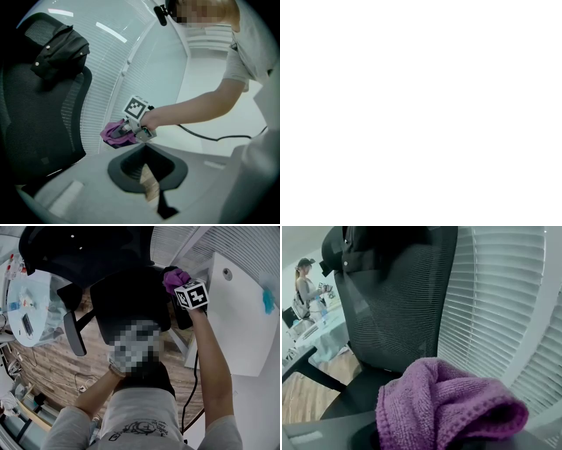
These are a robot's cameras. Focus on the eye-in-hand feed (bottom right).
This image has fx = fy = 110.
1. How far off is point (394, 316) from whoever took this picture? Answer in millimetres. Leave out the unit.
308
2. Depth ordering question: point (386, 324) in front of point (464, 265) relative to the camera?
No.
3. Could you figure out which of point (498, 272) and point (460, 341) is farther away?
point (460, 341)
